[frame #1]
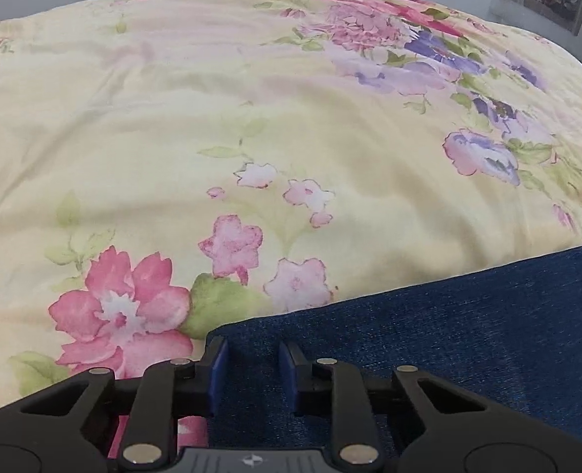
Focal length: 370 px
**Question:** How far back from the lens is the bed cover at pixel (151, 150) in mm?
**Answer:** 218 millimeters

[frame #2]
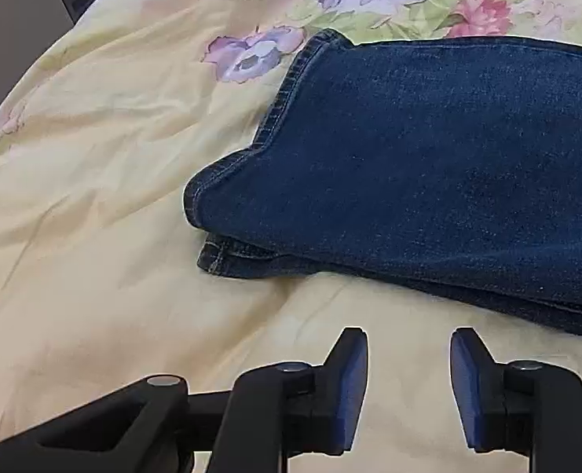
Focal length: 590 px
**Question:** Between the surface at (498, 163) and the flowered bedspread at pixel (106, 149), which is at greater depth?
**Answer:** the flowered bedspread at pixel (106, 149)

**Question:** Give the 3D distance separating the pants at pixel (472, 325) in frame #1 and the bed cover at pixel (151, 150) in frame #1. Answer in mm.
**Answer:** 208 millimeters

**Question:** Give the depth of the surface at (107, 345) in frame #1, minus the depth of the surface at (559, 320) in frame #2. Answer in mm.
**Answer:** -78 millimeters

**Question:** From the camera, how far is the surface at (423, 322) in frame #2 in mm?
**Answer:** 236 millimeters

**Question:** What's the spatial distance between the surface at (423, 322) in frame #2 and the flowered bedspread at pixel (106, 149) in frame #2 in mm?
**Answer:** 252 millimeters

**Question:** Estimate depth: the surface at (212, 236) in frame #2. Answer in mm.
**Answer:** 311 millimeters

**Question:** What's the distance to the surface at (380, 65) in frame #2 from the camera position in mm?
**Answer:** 343 millimeters

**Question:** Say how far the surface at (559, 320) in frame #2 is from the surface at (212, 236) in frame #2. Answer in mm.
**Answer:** 179 millimeters

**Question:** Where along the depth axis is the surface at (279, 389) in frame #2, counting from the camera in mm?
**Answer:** 97 millimeters

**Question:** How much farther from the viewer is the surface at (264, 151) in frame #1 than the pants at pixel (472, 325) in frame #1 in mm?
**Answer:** 73 millimeters

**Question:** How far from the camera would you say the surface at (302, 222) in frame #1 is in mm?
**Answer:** 197 millimeters

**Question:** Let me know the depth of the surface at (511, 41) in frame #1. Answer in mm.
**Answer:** 526 millimeters

